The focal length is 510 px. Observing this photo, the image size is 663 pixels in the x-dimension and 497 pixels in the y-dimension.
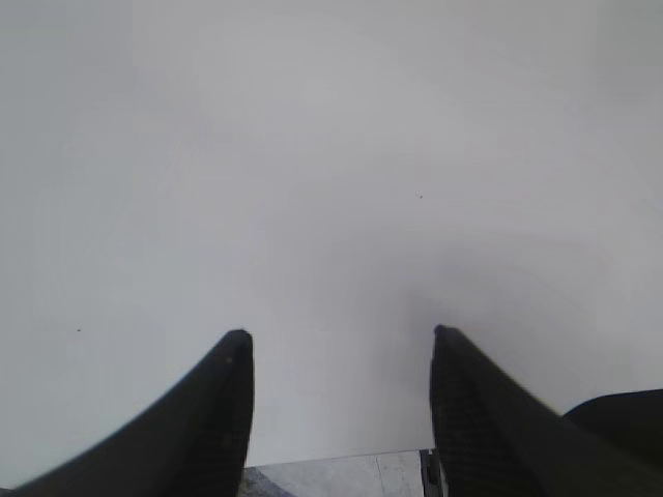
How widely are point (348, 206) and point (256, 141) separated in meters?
0.07

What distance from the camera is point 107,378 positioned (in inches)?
13.96

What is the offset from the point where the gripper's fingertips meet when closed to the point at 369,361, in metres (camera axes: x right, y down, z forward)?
(0.022, 0.053, 0.210)

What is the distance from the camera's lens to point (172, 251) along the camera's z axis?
33.7 cm

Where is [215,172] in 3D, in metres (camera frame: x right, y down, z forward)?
(-0.074, -0.038, 0.326)

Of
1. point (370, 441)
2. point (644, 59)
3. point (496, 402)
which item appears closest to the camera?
point (496, 402)

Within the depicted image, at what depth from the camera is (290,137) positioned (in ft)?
1.04

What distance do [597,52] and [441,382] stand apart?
10.14 inches

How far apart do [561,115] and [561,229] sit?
0.07m

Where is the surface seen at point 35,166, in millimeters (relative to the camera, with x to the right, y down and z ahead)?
(-196, -43, 340)

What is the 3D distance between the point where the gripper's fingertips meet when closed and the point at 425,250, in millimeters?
205

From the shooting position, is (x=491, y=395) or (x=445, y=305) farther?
(x=445, y=305)

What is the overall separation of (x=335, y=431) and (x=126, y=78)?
26.5 centimetres

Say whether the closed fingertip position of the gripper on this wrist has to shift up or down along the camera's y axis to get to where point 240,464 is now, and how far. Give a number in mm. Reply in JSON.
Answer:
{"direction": "down", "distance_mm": 18}

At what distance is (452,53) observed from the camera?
29.8 centimetres

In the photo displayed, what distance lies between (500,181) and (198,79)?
19.6 cm

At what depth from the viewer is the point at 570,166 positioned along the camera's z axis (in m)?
0.30

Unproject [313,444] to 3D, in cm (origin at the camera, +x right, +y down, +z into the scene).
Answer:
(-1.2, 14.2, 34.3)

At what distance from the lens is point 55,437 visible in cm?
36.5

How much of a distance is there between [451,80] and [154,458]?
0.908ft

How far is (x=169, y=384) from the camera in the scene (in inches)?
13.75

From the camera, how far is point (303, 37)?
307mm

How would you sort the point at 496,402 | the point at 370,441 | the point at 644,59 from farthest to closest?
the point at 370,441
the point at 644,59
the point at 496,402

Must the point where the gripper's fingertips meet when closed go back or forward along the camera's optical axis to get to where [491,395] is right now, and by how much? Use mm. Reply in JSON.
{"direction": "back", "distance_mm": 33}

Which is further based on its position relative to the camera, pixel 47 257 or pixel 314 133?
pixel 47 257

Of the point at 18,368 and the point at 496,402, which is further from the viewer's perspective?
the point at 18,368

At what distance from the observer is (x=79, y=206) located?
0.34 meters
